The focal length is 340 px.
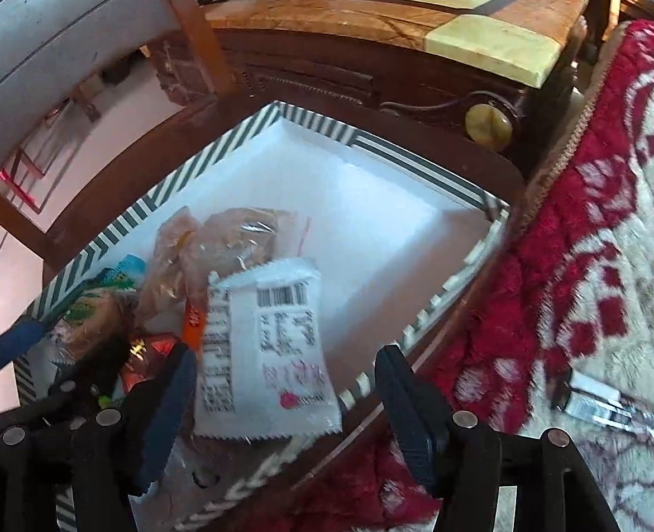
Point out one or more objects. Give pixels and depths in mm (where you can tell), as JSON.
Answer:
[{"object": "white barcode packet", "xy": [267, 346], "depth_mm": 141}, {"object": "red-and-cream blanket", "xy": [624, 251]}]

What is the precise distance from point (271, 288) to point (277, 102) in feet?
0.677

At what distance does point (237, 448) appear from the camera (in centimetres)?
13.5

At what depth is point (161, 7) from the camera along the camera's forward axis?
0.282 meters

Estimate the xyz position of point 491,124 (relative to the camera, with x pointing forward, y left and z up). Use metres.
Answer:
(0.424, -0.240, 0.200)

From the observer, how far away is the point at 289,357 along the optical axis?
0.456 feet

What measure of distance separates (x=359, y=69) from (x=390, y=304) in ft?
1.644

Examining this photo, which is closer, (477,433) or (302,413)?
(477,433)

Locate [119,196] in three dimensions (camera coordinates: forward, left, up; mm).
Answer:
(327, 228, 79)

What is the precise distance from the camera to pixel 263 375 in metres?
0.135

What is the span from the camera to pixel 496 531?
12.3cm

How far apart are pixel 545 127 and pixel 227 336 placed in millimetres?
558

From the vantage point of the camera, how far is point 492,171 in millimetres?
244

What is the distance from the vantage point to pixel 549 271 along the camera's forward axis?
0.684ft

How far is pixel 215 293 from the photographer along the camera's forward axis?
154mm

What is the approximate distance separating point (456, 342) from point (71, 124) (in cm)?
245.3

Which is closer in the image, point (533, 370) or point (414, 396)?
point (414, 396)

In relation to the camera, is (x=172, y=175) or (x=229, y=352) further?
(x=172, y=175)
